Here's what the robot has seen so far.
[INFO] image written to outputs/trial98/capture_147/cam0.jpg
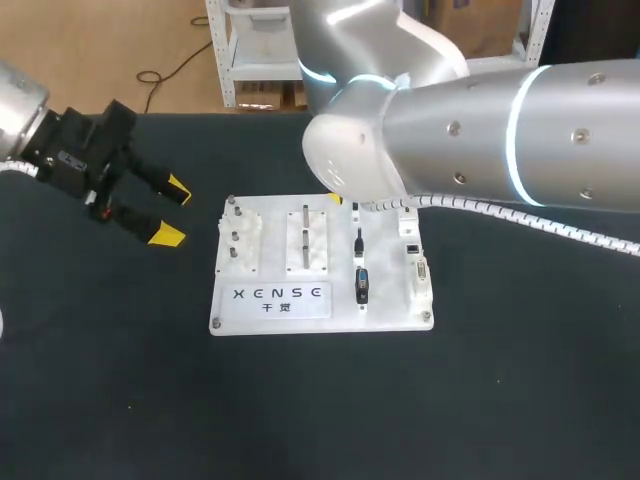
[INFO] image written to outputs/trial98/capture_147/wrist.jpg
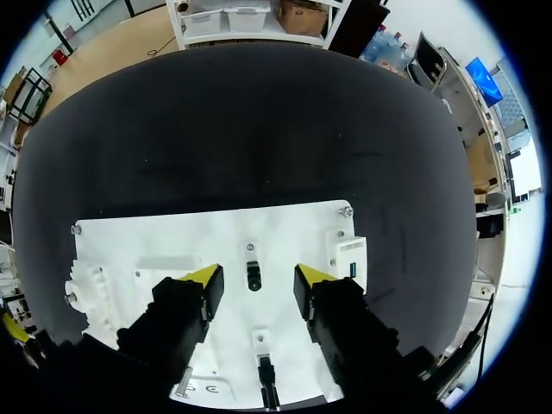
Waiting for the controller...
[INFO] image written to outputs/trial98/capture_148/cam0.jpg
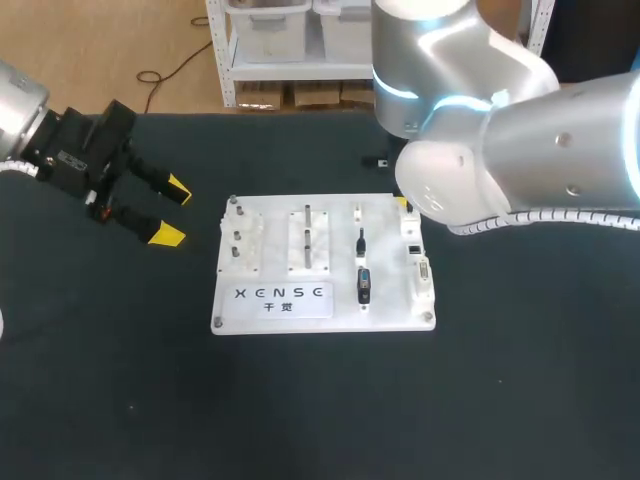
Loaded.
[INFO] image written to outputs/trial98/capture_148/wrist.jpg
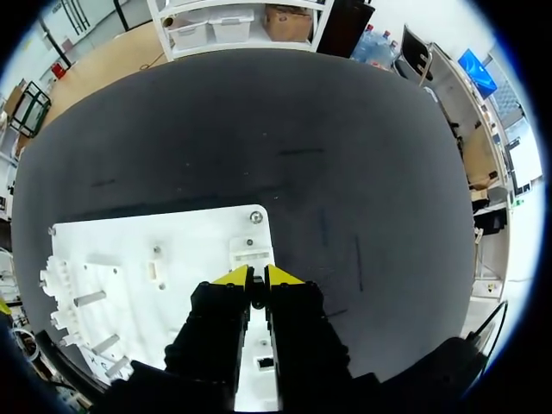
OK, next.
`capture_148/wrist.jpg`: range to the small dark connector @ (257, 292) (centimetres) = 9.3
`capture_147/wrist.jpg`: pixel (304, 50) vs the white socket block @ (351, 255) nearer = white socket block @ (351, 255)
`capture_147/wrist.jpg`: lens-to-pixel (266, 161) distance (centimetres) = 15.3
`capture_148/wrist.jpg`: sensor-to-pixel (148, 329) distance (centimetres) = 11.0
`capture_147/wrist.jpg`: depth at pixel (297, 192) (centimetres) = 15.2
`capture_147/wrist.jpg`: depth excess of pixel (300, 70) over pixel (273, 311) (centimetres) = 4.3
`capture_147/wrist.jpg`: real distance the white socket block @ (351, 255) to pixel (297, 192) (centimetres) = 6.8
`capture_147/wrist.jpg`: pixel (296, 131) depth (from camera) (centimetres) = 16.0
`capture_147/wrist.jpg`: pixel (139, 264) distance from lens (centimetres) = 12.3
